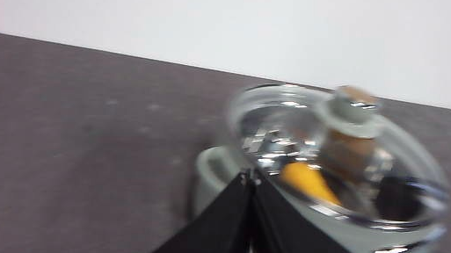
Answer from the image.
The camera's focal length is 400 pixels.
The z-distance from the camera to the lid at <301, 154> is 50.5 centimetres.
The object referred to as the lid at <301, 154> is roughly 23.2 centimetres long.
